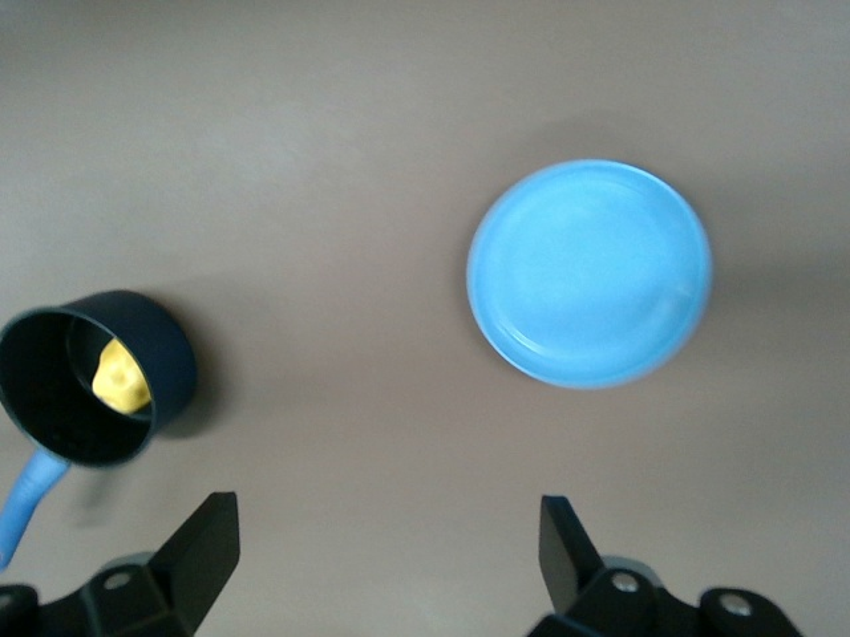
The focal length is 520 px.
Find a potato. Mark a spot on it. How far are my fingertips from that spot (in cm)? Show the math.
Where the fingertips would meet: pixel (394, 507), depth: about 16.4 cm
Potato: pixel (120, 377), depth: about 50.9 cm
Ahead = object depth - fingertip depth = 50.9 - 16.4 = 34.5 cm
Right of the fingertips: about -29.7 cm
Down from the fingertips: about -0.3 cm
Distance = sqrt(ahead^2 + right^2 + down^2) = sqrt(34.5^2 + (-29.7)^2 + (-0.3)^2) = 45.5 cm
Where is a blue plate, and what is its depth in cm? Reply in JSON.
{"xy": [590, 275], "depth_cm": 45.5}
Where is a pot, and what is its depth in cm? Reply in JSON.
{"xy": [165, 347], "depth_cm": 51.0}
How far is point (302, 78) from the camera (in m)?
0.452
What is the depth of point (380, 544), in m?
0.585
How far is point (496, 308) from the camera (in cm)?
47.1
